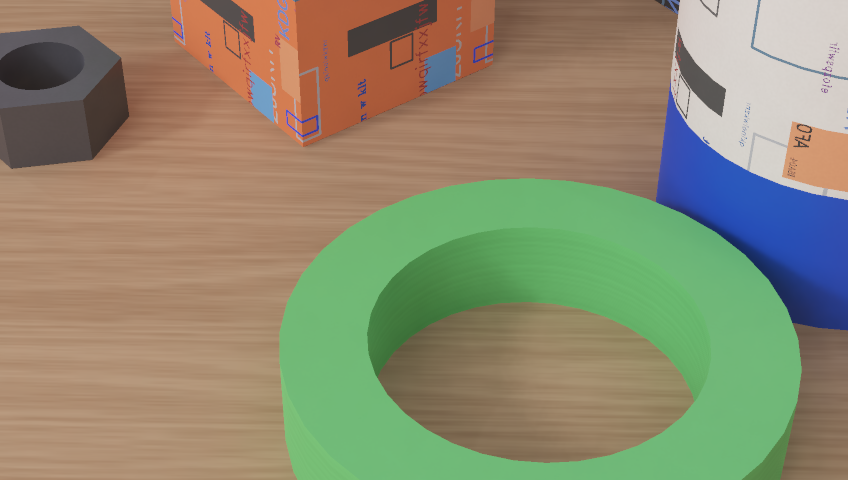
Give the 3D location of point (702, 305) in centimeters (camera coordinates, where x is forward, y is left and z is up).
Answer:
(35.8, -6.3, -1.5)

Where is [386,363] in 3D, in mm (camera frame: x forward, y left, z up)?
(378, 9, -30)

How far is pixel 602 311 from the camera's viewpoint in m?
0.39

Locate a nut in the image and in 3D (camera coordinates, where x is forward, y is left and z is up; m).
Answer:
[63, 109], at (0.428, 0.097, 0.035)

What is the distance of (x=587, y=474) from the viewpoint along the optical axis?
0.32 m

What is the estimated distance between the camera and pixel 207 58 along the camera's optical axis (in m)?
0.47

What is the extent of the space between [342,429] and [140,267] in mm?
100

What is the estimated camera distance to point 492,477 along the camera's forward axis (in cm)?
31.8

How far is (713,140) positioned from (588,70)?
0.10 m

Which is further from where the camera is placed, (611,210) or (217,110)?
(217,110)

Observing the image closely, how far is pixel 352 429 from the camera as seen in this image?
32.8 centimetres

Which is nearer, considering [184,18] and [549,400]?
[549,400]

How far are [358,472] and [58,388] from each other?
3.55 inches

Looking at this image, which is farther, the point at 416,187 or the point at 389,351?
the point at 416,187

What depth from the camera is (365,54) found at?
1.446ft

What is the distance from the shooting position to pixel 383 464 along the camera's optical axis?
0.32 m

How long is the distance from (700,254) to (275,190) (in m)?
0.12

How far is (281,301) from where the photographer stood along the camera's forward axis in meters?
0.40
